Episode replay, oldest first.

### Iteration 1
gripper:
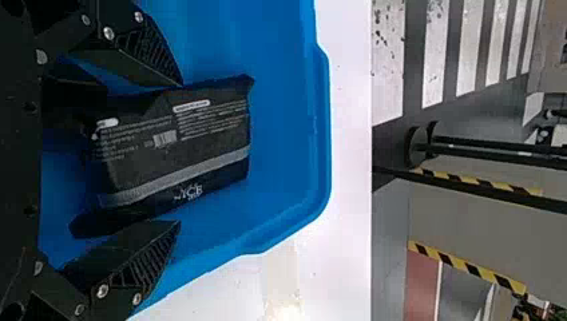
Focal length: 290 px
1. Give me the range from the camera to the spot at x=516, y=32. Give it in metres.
about 3.8 m
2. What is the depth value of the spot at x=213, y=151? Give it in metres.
about 0.2 m

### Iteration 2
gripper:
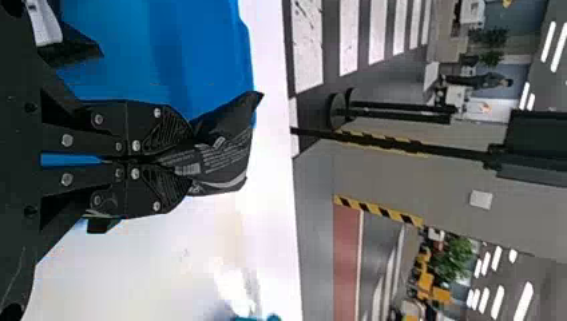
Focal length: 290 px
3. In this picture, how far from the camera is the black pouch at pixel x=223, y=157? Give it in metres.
about 0.3 m
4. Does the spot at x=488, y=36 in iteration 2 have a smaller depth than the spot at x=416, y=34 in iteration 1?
no

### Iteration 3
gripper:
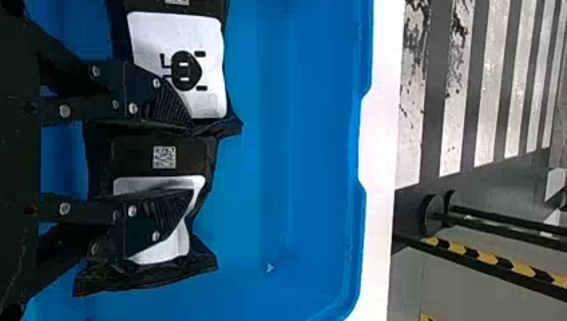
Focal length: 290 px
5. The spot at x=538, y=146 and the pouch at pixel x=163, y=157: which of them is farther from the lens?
the spot at x=538, y=146
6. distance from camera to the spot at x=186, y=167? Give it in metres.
about 0.2 m
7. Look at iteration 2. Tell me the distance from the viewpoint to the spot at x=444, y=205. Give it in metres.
about 2.2 m
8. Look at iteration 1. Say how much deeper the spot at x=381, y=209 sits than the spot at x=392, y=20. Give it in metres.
about 0.3 m

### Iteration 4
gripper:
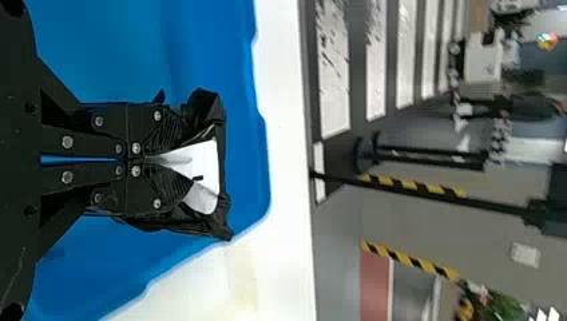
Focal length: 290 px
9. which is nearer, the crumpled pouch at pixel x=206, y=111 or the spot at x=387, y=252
the crumpled pouch at pixel x=206, y=111
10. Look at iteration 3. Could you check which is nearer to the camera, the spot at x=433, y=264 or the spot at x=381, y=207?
the spot at x=381, y=207
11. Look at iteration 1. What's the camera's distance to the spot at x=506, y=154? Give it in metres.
about 1.8 m
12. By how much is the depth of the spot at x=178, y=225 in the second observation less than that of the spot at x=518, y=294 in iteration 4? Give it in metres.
1.6 m
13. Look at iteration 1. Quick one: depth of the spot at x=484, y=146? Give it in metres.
about 2.1 m
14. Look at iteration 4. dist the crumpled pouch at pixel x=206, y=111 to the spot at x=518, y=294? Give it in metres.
about 2.6 m
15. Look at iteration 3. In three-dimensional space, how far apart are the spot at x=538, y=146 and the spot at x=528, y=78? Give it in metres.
about 1.4 m
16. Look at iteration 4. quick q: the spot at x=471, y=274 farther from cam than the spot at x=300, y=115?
yes
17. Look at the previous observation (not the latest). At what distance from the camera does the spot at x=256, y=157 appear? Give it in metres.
about 0.3 m
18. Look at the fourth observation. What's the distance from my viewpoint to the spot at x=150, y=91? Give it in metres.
about 0.3 m
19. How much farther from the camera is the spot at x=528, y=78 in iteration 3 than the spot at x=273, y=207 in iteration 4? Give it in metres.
3.1 m
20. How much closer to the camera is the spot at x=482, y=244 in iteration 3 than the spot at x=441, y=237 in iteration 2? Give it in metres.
7.1 m
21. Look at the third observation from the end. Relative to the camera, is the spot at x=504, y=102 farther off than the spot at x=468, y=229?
yes
